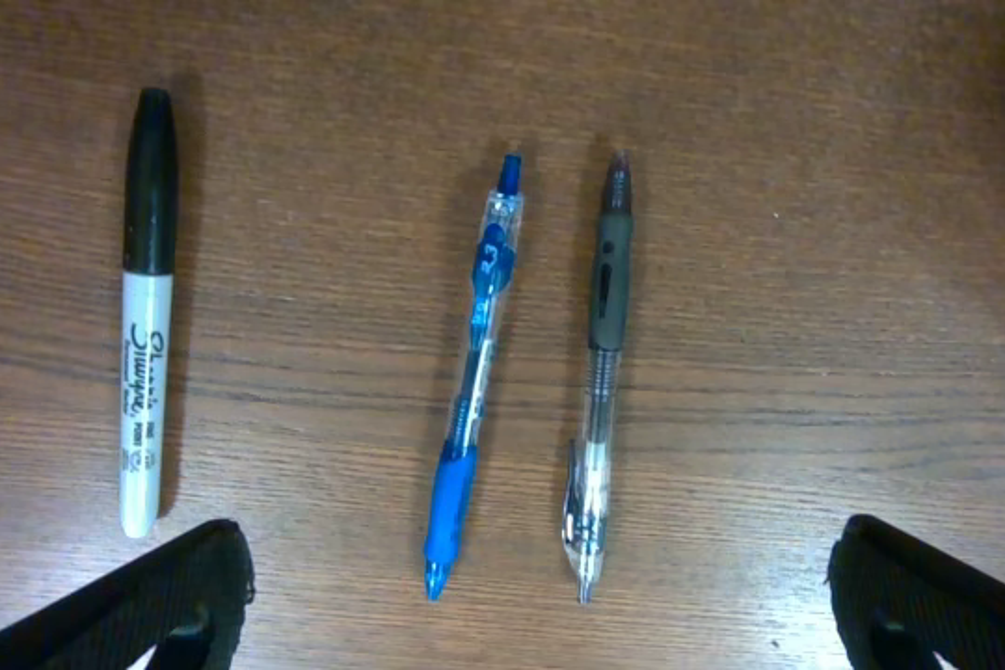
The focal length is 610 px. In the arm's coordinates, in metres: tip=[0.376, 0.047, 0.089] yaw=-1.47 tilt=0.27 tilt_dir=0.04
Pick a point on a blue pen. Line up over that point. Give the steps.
Blue pen: pixel (503, 205)
Where the gripper would land: (540, 383)
Gap right in the image: about -0.010 m
Gap up in the image: about 0.055 m
Image right, in the arm's axes = (cos(yaw), sin(yaw)) = (cos(-1.47), sin(-1.47)) = (0.101, -0.995)
Image up, in the arm's axes = (-sin(yaw), cos(yaw)) = (0.995, 0.101)
Move = gap right * image right + gap up * image up = -0.010 * (0.101, -0.995) + 0.055 * (0.995, 0.101) = (0.054, 0.016) m
Target = tip + move = (0.376, 0.047) + (0.054, 0.016) = (0.430, 0.063) m
Length of the move = sqrt(0.054^2 + 0.016^2) = 0.056 m
Already lined up (within 0.02 m)? 0.056 >= 0.02, so no
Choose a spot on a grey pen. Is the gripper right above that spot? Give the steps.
Grey pen: pixel (590, 462)
Where the gripper would land: (540, 383)
Gap right in the image: about 0.016 m
Gap up in the image: about -0.024 m
Image right, in the arm's axes = (cos(yaw), sin(yaw)) = (cos(-1.47), sin(-1.47)) = (0.101, -0.995)
Image up, in the arm's axes = (-sin(yaw), cos(yaw)) = (0.995, 0.101)
Move = gap right * image right + gap up * image up = 0.016 * (0.101, -0.995) + (-0.024) * (0.995, 0.101) = (-0.022, -0.018) m
Target = tip + move = (0.376, 0.047) + (-0.022, -0.018) = (0.354, 0.029) m
Length of the move = sqrt((-0.022)^2 + (-0.018)^2) = 0.028 m
Lined up (within 0.02 m)? 0.028 >= 0.02, so no
